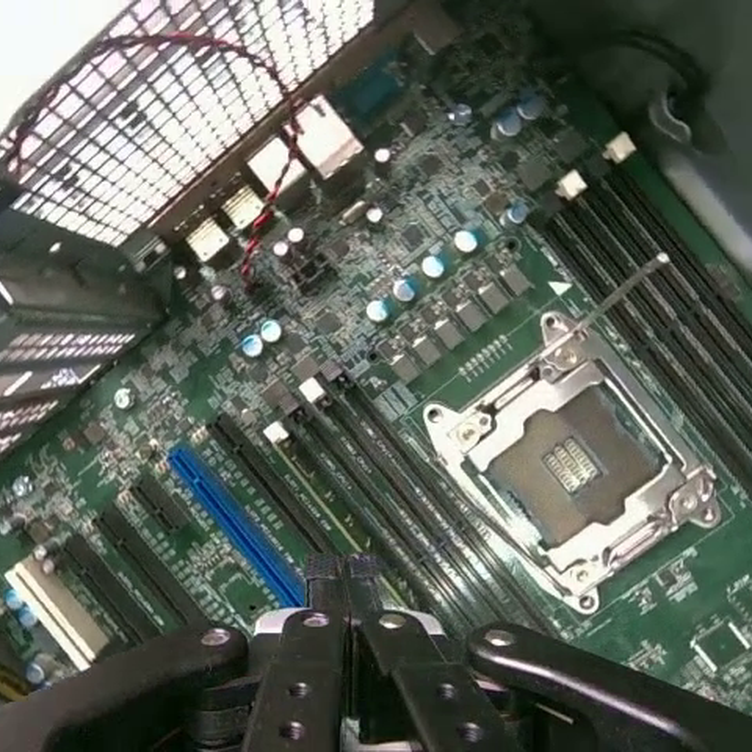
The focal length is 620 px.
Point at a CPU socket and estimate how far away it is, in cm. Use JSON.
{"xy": [566, 455], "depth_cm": 23.2}
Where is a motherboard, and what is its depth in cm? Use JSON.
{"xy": [472, 400], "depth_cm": 23.5}
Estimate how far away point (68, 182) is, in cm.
15.1
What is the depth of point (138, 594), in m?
0.254
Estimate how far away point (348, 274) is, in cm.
23.6
